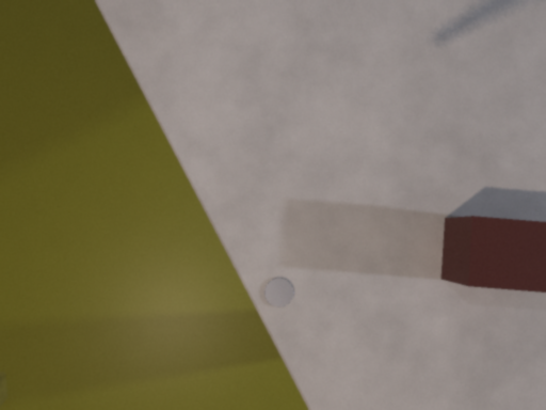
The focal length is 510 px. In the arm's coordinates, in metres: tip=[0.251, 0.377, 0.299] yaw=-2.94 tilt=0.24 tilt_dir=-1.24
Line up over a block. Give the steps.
Block: pixel (495, 253)
Where the gripper would land: (271, 262)
Gap right in the picture ≈ 0.166 m
Gap up in the picture ≈ 0.007 m
Picture right, in the arm's axes = (cos(yaw), sin(yaw)) = (cos(-2.94), sin(-2.94)) = (-0.980, -0.200)
Picture up, in the arm's axes = (-sin(yaw), cos(yaw)) = (0.200, -0.980)
Move = gap right * picture right + gap up * picture up = 0.166 * (-0.980, -0.200) + 0.007 * (0.200, -0.980) = (-0.161, -0.040) m
New position = tip + move = (0.251, 0.377) + (-0.161, -0.040) = (0.090, 0.337) m
Length of the move = sqrt((-0.161)^2 + (-0.040)^2) = 0.166 m
Lined up before the move (within 0.02 m)? 0.166 >= 0.02, so no
